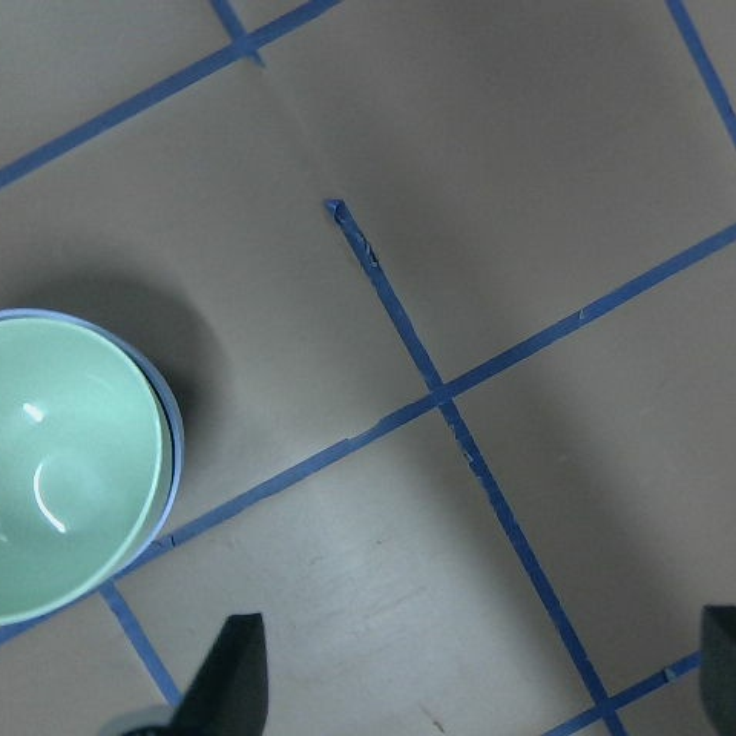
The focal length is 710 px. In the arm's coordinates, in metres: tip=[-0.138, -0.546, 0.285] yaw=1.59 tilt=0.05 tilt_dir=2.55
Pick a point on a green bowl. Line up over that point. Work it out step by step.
Green bowl: pixel (52, 453)
Where the gripper would land: (432, 430)
Offset right in the image ≈ -0.229 m
Offset up in the image ≈ -0.005 m
Image right, in the arm's axes = (cos(yaw), sin(yaw)) = (cos(1.59), sin(1.59)) = (-0.019, 1.000)
Image up, in the arm's axes = (-sin(yaw), cos(yaw)) = (-1.000, -0.019)
Move = offset right · image right + offset up · image up = -0.229 · (-0.019, 1.000) + (-0.005) · (-1.000, -0.019) = (0.009, -0.229) m
Goal = tip + move = (-0.138, -0.546) + (0.009, -0.229) = (-0.129, -0.775) m
Distance to move = √(0.009² + (-0.229)²) = 0.229 m
Lined up before moving (within 0.02 m)? 0.229 ≥ 0.02, so no
